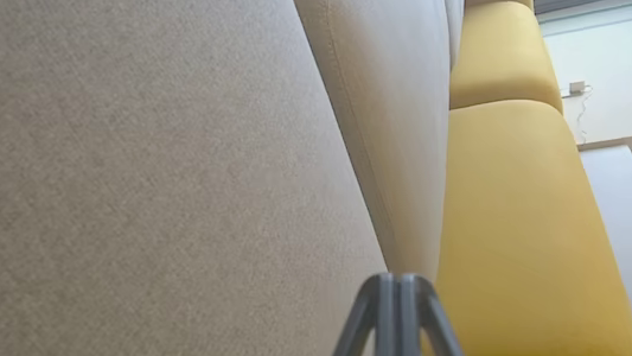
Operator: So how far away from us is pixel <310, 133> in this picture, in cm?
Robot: The camera is 38.9 centimeters from pixel <310, 133>.
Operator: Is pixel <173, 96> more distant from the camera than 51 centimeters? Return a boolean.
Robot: false
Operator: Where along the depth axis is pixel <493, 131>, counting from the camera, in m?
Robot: Somewhere near 1.588 meters.
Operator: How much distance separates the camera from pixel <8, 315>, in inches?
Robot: It's 6.4 inches away.
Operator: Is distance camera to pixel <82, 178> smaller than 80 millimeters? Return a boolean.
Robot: false
